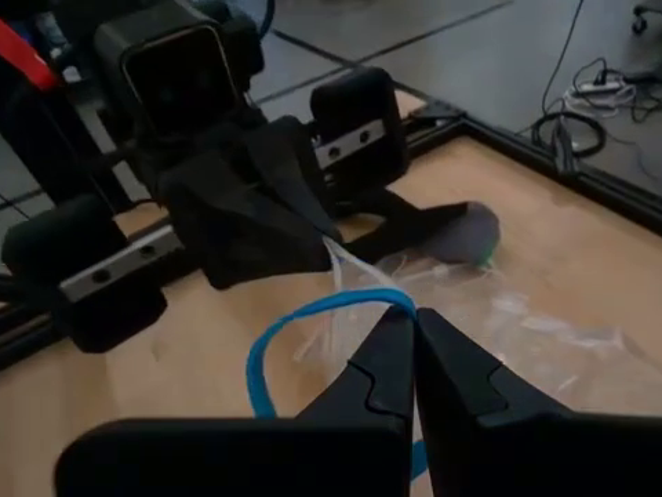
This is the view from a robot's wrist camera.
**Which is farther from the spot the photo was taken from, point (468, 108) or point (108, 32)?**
Point (468, 108).

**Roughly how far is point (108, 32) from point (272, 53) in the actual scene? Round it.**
3.2m.

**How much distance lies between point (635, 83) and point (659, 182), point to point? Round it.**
0.7m.

